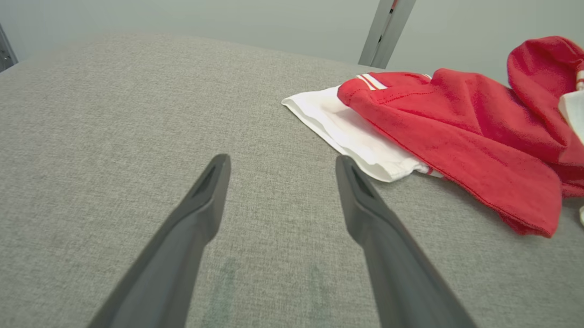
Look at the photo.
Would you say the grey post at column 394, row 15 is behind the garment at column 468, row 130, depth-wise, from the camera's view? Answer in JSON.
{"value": true}
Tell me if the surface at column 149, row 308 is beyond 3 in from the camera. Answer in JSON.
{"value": false}
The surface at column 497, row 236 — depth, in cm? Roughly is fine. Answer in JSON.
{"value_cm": 19}
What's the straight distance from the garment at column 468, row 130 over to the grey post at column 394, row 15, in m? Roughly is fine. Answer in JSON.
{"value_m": 0.50}
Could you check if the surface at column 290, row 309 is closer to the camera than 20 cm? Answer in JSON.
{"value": true}
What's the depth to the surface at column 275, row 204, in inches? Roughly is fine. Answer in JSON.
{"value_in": 7}
